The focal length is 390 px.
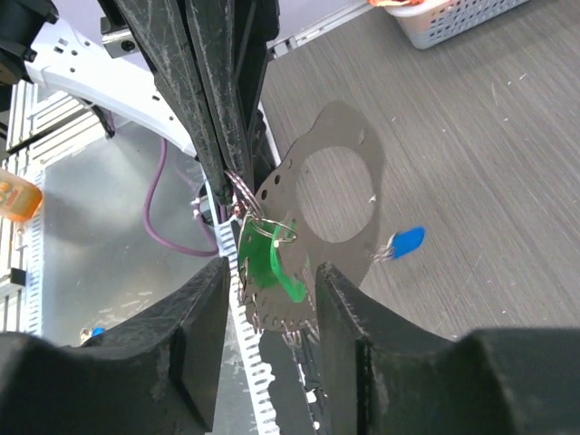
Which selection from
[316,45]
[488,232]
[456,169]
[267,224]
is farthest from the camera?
[316,45]

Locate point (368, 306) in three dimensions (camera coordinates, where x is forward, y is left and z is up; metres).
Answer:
(0.097, -0.019, -0.022)

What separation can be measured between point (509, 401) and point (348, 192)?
0.506 m

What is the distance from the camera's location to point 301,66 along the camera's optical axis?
650 mm

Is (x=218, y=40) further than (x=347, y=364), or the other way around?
(x=218, y=40)

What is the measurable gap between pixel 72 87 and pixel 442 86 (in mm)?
464

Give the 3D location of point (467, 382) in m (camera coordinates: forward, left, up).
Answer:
(0.039, -0.017, -0.016)

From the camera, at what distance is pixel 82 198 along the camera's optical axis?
70.6 centimetres

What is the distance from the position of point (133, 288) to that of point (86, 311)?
0.092 meters

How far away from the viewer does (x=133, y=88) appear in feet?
1.382

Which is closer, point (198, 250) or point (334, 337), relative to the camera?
point (334, 337)

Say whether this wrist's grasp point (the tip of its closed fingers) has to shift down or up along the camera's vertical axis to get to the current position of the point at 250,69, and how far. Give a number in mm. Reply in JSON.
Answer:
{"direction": "up", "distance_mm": 84}

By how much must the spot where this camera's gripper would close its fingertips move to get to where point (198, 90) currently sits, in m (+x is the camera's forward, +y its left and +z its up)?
(-0.021, 0.023, 0.062)

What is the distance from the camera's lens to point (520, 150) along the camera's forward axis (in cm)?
47.7

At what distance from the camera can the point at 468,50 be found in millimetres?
555

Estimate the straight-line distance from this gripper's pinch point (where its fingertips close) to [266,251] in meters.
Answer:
0.008

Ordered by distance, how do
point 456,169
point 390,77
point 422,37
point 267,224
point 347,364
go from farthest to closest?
1. point 390,77
2. point 422,37
3. point 456,169
4. point 267,224
5. point 347,364

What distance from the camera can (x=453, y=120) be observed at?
521mm

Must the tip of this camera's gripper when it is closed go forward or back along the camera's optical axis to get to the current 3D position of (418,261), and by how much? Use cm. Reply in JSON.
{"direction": "forward", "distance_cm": 31.8}

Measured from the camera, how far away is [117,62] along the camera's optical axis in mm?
420

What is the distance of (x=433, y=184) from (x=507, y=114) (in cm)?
12.8

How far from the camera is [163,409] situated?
0.065 metres

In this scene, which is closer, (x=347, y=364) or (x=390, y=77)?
(x=347, y=364)

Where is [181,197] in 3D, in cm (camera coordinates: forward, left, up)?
(62.8, 17.5, 3.3)

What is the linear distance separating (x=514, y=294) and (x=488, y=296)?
2.5cm

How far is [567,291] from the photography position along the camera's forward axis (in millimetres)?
405

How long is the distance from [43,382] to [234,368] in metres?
0.485
